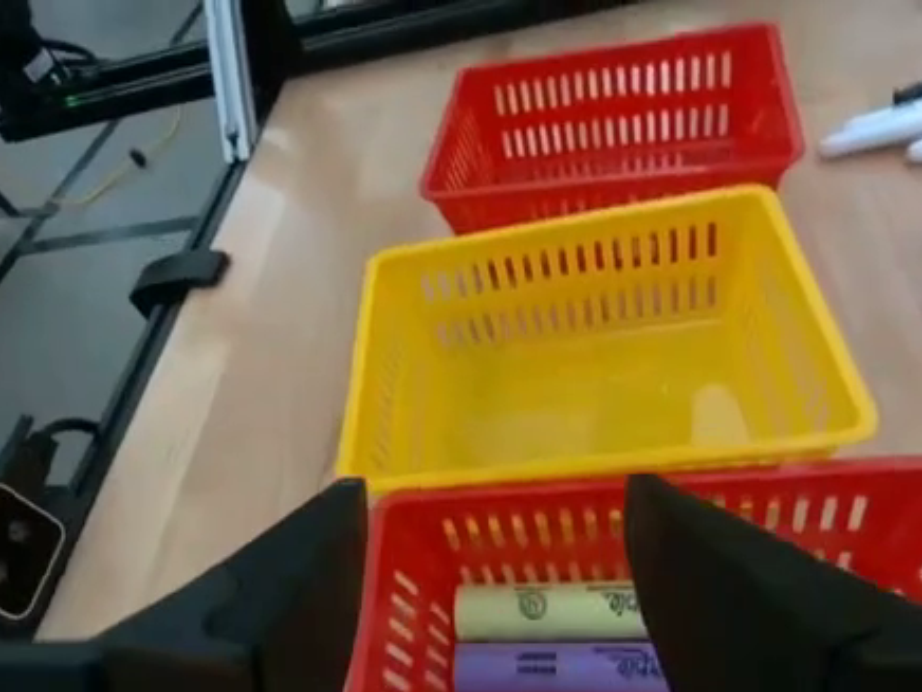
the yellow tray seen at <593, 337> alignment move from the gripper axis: 60 mm right, 28 mm down
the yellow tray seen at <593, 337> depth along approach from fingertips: 185 mm
